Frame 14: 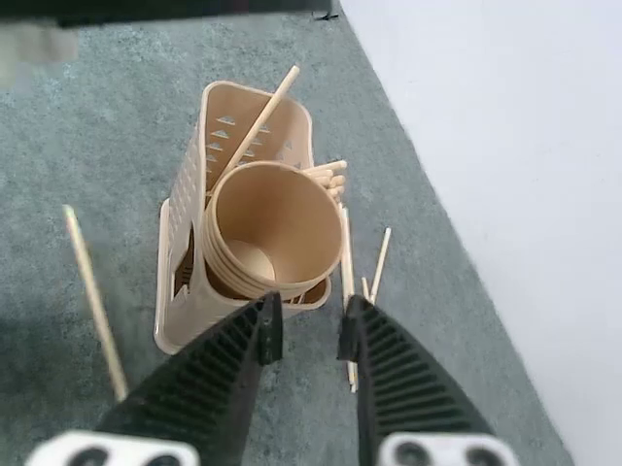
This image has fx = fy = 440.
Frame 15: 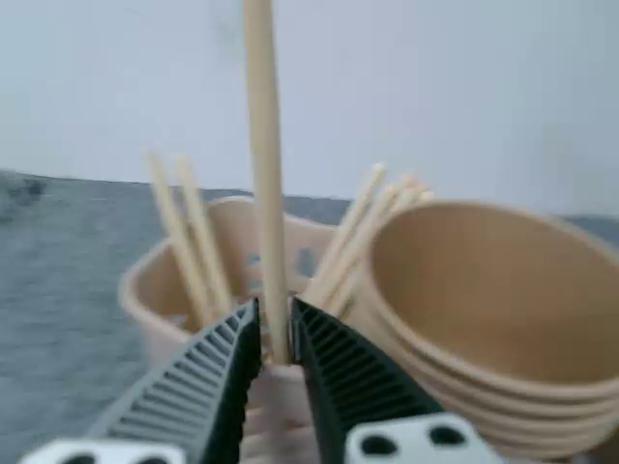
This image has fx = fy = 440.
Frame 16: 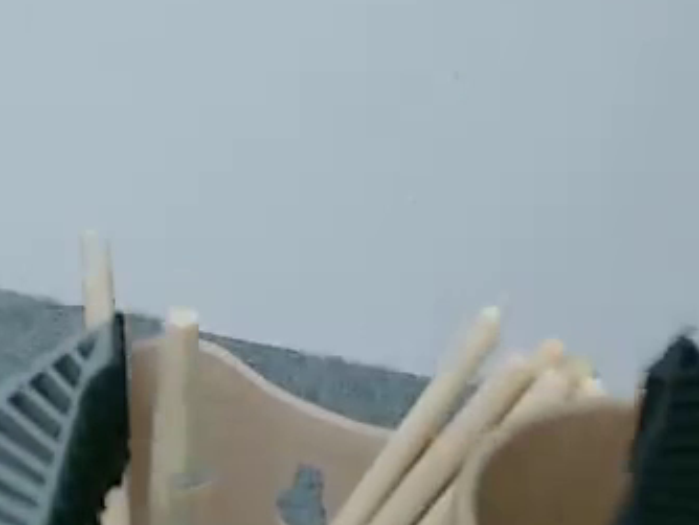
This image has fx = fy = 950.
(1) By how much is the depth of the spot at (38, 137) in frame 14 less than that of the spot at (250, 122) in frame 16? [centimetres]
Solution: 13.7
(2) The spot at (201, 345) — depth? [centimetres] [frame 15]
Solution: 10.3
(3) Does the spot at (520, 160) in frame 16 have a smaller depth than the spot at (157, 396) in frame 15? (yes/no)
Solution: no
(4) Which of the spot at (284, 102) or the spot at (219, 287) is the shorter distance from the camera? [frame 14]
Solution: spot at (219, 287)
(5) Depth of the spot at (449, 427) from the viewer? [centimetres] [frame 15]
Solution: 7.5
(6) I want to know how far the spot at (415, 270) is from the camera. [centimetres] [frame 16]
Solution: 55.4
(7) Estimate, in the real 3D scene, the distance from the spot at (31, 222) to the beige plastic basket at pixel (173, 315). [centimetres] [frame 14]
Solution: 14.7
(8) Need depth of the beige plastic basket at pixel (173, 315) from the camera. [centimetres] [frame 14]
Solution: 31.8
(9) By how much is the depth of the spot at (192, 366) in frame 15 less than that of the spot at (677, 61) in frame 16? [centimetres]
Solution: 40.5
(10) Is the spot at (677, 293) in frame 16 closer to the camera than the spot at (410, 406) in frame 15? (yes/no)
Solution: no
